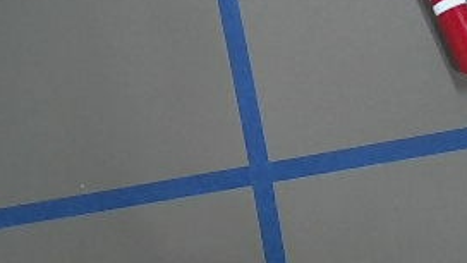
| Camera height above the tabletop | 0.40 metres |
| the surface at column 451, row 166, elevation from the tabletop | 0.00 metres |
